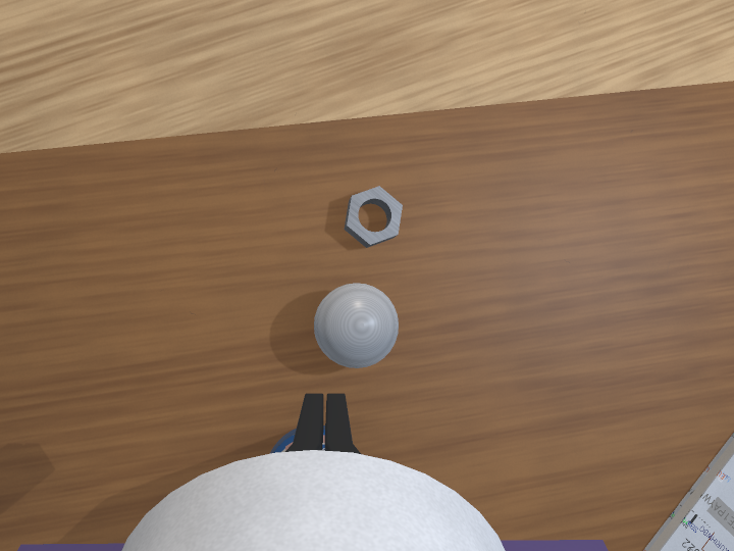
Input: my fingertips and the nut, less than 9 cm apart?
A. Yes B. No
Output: B
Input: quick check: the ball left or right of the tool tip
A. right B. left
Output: A
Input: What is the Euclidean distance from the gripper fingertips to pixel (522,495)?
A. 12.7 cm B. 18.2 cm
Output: B
